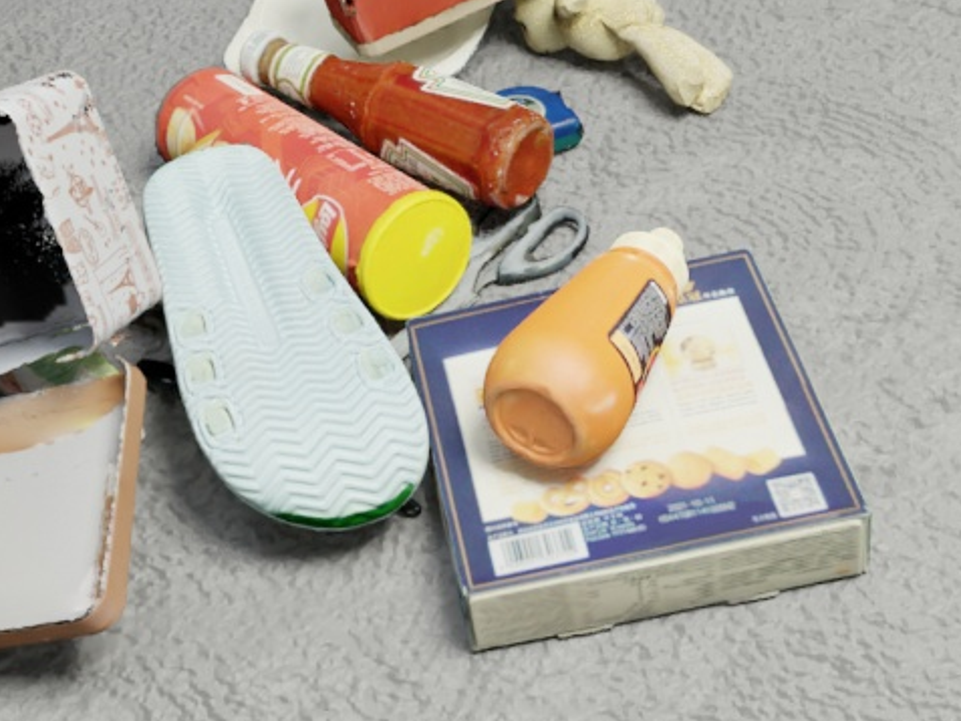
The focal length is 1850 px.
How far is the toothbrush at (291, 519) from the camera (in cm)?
94.1
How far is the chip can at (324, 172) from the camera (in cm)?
103.7
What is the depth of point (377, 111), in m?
1.037
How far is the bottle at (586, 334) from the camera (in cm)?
85.9
